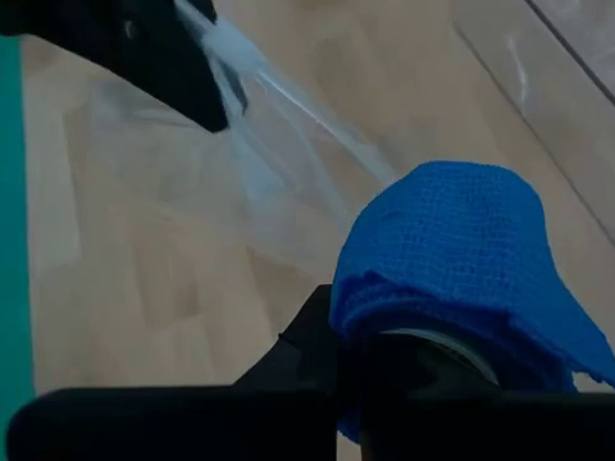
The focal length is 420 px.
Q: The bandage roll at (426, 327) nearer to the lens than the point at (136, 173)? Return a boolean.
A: True
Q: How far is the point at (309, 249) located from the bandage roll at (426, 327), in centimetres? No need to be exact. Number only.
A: 19
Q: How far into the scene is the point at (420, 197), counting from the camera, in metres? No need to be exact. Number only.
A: 0.09
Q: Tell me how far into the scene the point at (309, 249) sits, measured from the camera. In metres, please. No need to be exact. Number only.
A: 0.27
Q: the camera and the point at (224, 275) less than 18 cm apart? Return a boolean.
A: False
